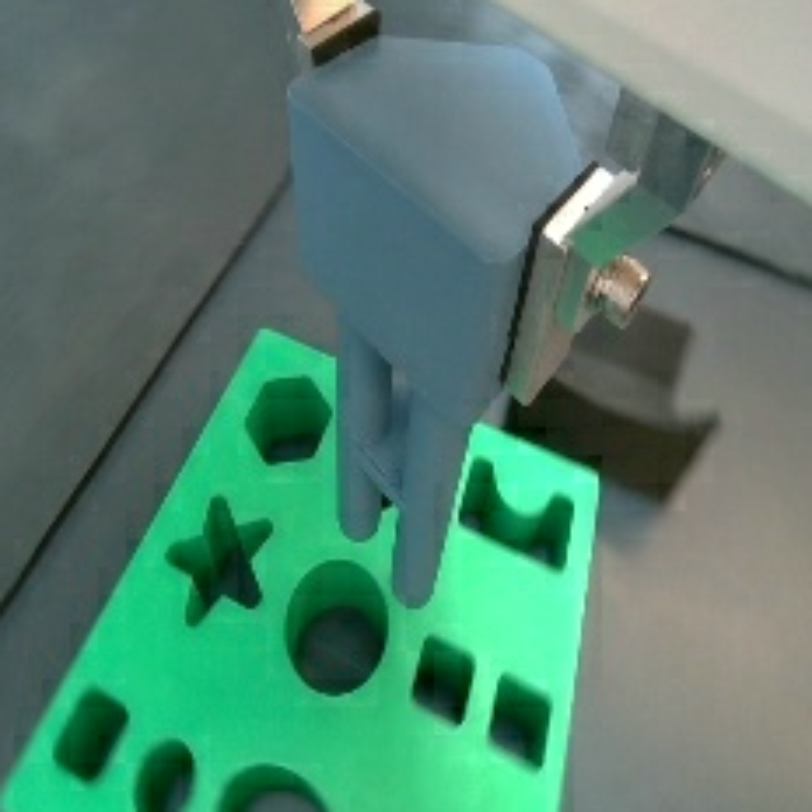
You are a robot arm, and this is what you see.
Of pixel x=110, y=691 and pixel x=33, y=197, pixel x=33, y=197 is higher.
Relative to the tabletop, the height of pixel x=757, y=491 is 0 mm.
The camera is 327 mm above the tabletop.
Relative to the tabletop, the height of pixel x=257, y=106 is 49 mm.
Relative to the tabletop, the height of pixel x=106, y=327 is 43 mm.
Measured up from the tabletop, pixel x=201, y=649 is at 50 mm.
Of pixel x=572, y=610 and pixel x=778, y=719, pixel x=572, y=610 is higher.
